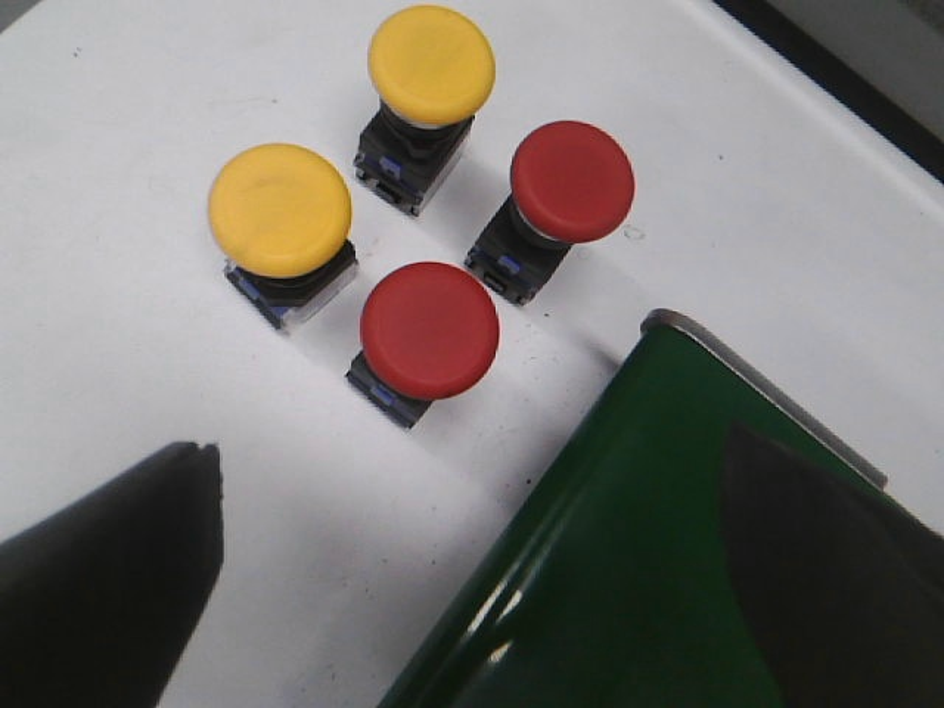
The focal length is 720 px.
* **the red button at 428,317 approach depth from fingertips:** 8.9 centimeters
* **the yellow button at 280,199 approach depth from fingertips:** 10.2 centimeters
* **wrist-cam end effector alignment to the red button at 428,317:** left by 1.1 centimeters, then up by 0.4 centimeters
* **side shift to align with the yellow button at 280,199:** left by 5.1 centimeters
